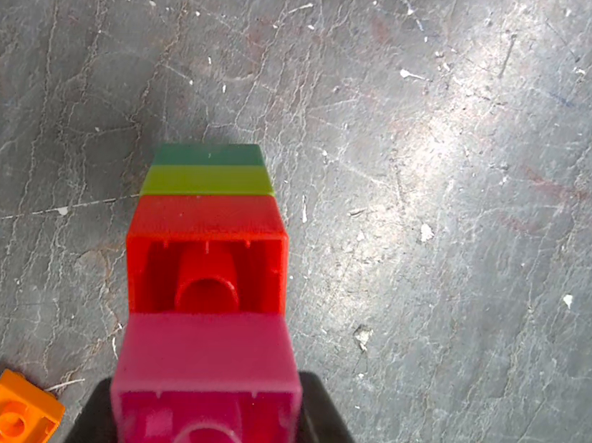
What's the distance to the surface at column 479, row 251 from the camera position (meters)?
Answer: 0.225
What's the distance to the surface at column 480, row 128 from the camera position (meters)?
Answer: 0.205
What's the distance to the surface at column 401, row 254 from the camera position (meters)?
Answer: 0.219
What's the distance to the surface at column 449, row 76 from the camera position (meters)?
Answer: 0.195
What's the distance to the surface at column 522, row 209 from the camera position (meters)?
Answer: 0.221
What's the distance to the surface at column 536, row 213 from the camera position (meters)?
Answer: 0.223
